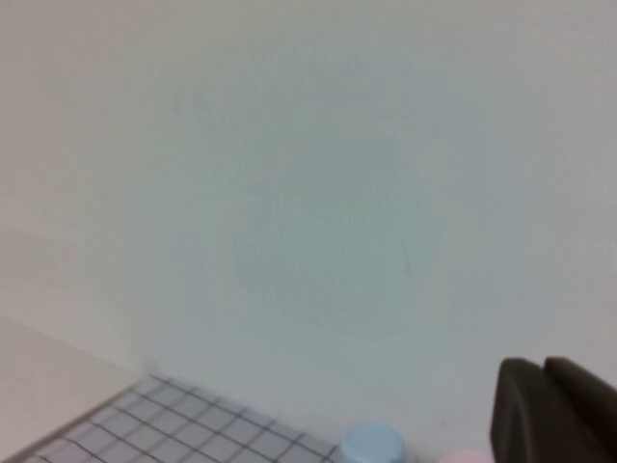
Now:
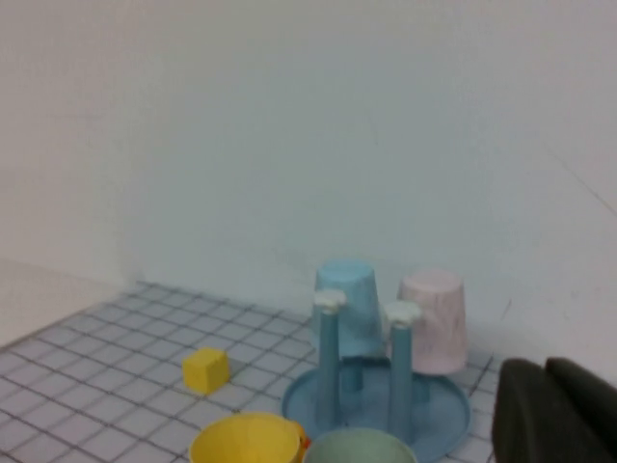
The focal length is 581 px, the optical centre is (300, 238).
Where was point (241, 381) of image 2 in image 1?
out of view
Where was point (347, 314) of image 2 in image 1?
out of view
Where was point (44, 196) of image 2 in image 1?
[61, 271]
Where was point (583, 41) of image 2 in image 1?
out of view
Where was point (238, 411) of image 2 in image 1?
out of view
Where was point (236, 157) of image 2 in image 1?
[259, 268]
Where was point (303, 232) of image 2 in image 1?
[329, 357]
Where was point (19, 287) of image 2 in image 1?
[31, 371]
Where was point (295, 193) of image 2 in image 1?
[322, 315]
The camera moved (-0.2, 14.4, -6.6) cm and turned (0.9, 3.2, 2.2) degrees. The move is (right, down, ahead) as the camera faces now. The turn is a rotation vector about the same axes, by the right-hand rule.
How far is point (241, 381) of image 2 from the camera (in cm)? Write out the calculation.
Match in image 1: out of view, so can't triangulate
Depth ~ 59.3 cm
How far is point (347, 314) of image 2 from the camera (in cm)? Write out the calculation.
Match in image 1: out of view, so can't triangulate
Depth ~ 50.7 cm
